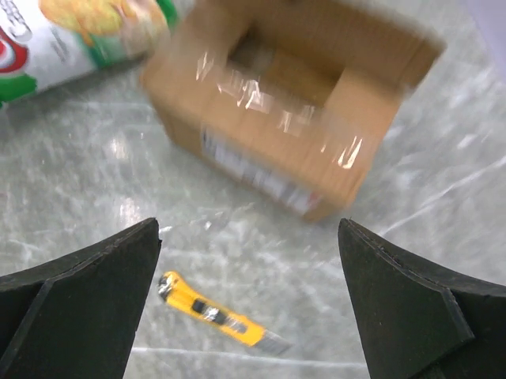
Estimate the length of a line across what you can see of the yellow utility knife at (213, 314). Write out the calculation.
Physical span: about 15.5 cm
Endpoints: (160, 281), (278, 354)
Span in the image = sqrt((278 - 160)^2 + (354 - 281)^2) = 139 px
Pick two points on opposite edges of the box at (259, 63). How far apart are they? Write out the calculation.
Physical span: about 19.5 cm
Endpoints: (185, 19), (382, 136)
Span in the image = sqrt((382 - 185)^2 + (136 - 19)^2) = 229 px
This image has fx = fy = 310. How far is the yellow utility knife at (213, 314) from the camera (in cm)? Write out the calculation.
Depth = focal length * physical span / span in the image = 310 * 15.5 / 139 = 34.6 cm
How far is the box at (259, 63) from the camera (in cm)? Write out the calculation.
Depth = focal length * physical span / span in the image = 310 * 19.5 / 229 = 26.4 cm
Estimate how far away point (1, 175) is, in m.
0.37
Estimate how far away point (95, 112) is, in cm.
39.7
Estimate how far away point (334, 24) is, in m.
0.25
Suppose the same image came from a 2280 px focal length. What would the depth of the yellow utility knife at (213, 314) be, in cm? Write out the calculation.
Depth = focal length * physical span / span in the image = 2280 * 15.5 / 139 = 254.2 cm
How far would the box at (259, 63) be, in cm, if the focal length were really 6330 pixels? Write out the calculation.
Depth = focal length * physical span / span in the image = 6330 * 19.5 / 229 = 539.0 cm
